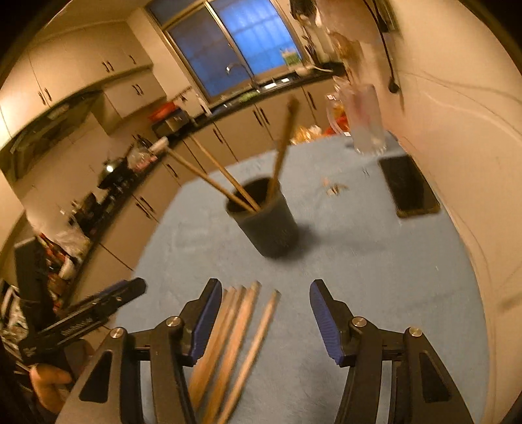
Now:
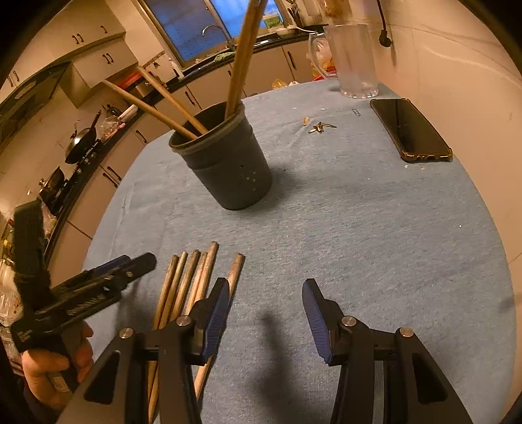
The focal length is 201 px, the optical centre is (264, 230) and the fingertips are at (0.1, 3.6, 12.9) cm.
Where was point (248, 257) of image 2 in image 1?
[283, 293]
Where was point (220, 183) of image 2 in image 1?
[260, 237]
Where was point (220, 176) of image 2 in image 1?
[260, 232]
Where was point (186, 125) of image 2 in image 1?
[238, 195]
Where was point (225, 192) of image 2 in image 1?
[263, 244]
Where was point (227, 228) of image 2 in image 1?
[265, 272]
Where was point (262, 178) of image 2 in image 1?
[291, 235]
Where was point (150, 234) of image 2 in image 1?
[200, 271]
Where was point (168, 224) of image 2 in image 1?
[216, 265]
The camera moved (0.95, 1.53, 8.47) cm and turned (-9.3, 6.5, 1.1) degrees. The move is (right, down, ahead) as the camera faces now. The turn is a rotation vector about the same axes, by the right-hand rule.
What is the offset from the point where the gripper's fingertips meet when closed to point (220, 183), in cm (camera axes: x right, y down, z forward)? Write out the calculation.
Same point in image 1: (260, 237)
Lens distortion: too large to triangulate
Depth ~ 19.2 cm
Right of the camera ~ -4.4 cm
Down from the camera ~ -4.6 cm
From the fingertips = (right, down, depth) - fingertips = (-4.4, -4.6, 19.2) - (0.1, 3.6, 12.9) = (-4.5, -8.2, 6.3) cm
Between the fingers? no
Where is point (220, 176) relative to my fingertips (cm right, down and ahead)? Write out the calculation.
Same point in image 1: (260, 232)
Lens distortion: too large to triangulate
Depth ~ 18.3 cm
Right of the camera ~ -4.2 cm
Down from the camera ~ -5.1 cm
From the fingertips = (right, down, depth) - fingertips = (-4.2, -5.1, 18.3) - (0.1, 3.6, 12.9) = (-4.3, -8.7, 5.4) cm
Between the fingers? no
